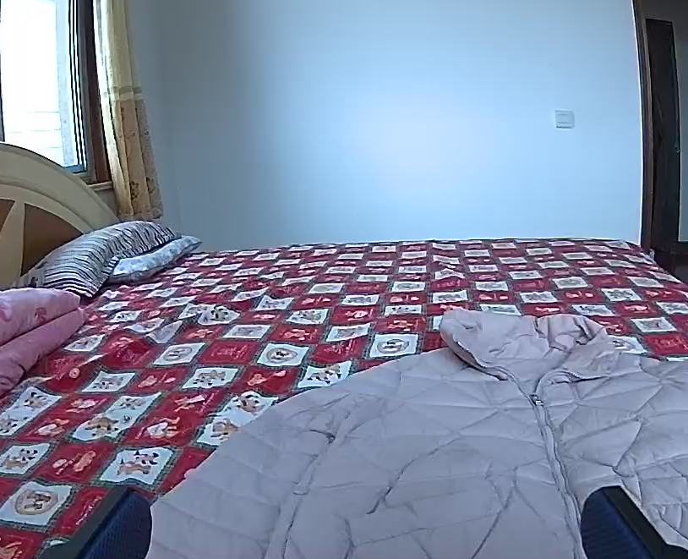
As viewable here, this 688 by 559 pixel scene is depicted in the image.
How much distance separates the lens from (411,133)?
8.262 feet

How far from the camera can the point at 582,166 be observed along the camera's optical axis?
7.917 feet

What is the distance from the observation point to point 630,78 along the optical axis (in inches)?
88.47

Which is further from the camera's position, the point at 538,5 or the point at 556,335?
the point at 538,5

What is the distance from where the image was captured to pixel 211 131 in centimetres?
266.1

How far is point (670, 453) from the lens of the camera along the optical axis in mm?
399

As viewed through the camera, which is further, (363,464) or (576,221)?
(576,221)

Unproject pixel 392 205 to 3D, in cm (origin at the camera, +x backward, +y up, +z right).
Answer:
(-261.4, 37.8, 24.3)

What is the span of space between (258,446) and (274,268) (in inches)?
39.32

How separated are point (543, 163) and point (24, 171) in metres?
2.277

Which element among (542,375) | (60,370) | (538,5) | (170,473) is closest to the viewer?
(170,473)

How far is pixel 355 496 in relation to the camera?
1.399ft

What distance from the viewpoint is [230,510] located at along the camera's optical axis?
0.454 metres

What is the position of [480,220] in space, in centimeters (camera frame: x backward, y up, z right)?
(-256.4, 30.7, 68.4)

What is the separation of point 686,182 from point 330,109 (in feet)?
10.501

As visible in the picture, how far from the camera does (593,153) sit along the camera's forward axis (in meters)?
2.386

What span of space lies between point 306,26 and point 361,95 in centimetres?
47.6

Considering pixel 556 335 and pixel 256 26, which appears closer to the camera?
pixel 556 335

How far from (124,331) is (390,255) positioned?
839mm

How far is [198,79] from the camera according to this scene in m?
2.600

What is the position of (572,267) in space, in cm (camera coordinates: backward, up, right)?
(-125.5, 4.1, 58.7)

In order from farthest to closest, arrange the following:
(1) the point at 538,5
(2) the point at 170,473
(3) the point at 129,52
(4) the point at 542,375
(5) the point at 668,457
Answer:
(1) the point at 538,5 > (3) the point at 129,52 > (4) the point at 542,375 > (2) the point at 170,473 > (5) the point at 668,457

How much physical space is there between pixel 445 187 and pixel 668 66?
2773mm
